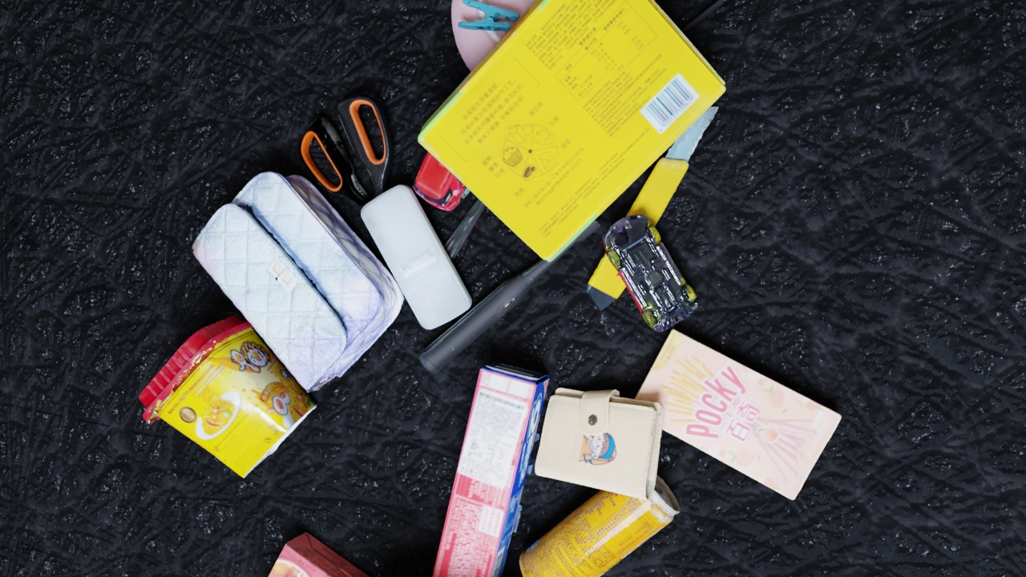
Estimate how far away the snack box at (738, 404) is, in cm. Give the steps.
Edges: (649, 368), (818, 458)
Actual size across the line of sight ≈ 16.7 cm
Size in the image = √((818 - 649)² + (458 - 368)²) = 191 px
Focal length ≈ 740 px
Distance = focal length · actual size / size in the image = 740 · 16.7 / 191 = 64.7 cm
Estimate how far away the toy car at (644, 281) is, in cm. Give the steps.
Edges: (616, 221), (679, 322)
Actual size across the line of sight ≈ 10.5 cm
Size in the image = √((679 - 616)² + (322 - 221)²) = 119 px
Distance = focal length · actual size / size in the image = 740 · 10.5 / 119 = 65.3 cm
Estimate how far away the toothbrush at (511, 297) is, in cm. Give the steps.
Edges: (422, 366), (595, 221)
Actual size across the line of sight ≈ 21.2 cm
Size in the image = √((595 - 422)² + (366 - 221)²) = 226 px
Distance = focal length · actual size / size in the image = 740 · 21.2 / 226 = 69.4 cm
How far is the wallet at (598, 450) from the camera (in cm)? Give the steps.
Edges: (542, 426), (659, 453)
Actual size across the line of sight ≈ 10.6 cm
Size in the image = √((659 - 542)² + (453 - 426)²) = 120 px
Distance = focal length · actual size / size in the image = 740 · 10.6 / 120 = 65.4 cm
